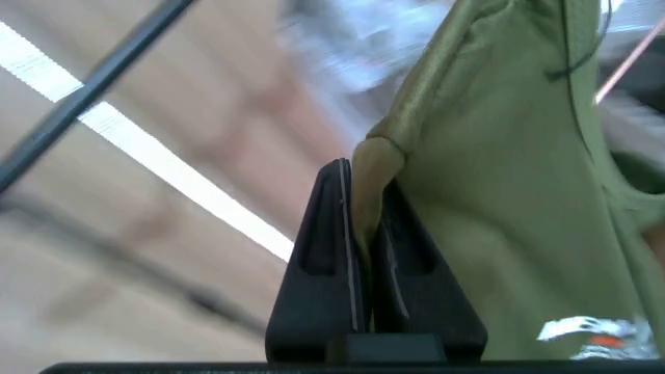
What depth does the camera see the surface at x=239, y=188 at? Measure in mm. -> 707 mm.
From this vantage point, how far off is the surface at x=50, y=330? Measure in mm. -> 642 mm.
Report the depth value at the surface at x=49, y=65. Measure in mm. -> 493 mm.
